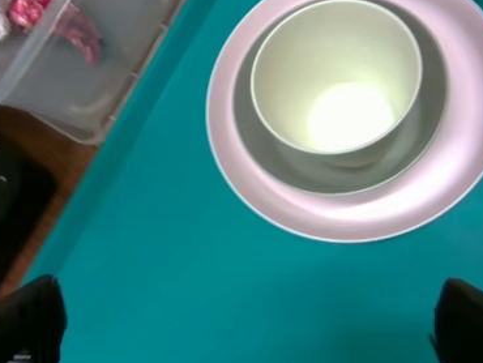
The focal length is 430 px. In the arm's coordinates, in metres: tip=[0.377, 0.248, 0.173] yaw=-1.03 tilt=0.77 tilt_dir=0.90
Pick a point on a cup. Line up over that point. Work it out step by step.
Cup: at (337, 107)
Where the gripper would land: (342, 279)
Gap right in the picture ≈ 0.003 m
Gap up in the picture ≈ 0.109 m
Picture right, in the arm's axes = (cos(yaw), sin(yaw)) = (cos(-1.03), sin(-1.03)) = (0.515, -0.857)
Picture up, in the arm's axes = (-sin(yaw), cos(yaw)) = (0.857, 0.515)
Move = gap right × picture right + gap up × picture up = 0.003 × (0.515, -0.857) + 0.109 × (0.857, 0.515) = (0.095, 0.054) m
Goal = tip + move = (0.377, 0.248) + (0.095, 0.054) = (0.472, 0.302) m
Distance to move = √(0.095² + 0.054²) = 0.109 m
Already lined up (within 0.02 m)? 0.109 ≥ 0.02, so no
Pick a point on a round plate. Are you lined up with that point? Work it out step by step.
Round plate: at (461, 146)
Where the gripper would land: (342, 279)
Gap right in the picture ≈ 0.073 m
Gap up in the picture ≈ 0.075 m
Picture right, in the arm's axes = (cos(yaw), sin(yaw)) = (cos(-1.03), sin(-1.03)) = (0.515, -0.857)
Picture up, in the arm's axes = (-sin(yaw), cos(yaw)) = (0.857, 0.515)
Move = gap right × picture right + gap up × picture up = 0.073 × (0.515, -0.857) + 0.075 × (0.857, 0.515) = (0.102, -0.024) m
Goal = tip + move = (0.377, 0.248) + (0.102, -0.024) = (0.479, 0.224) m
Distance to move = √(0.102² + (-0.024)²) = 0.105 m
Lined up (within 0.02 m)? 0.105 ≥ 0.02, so no
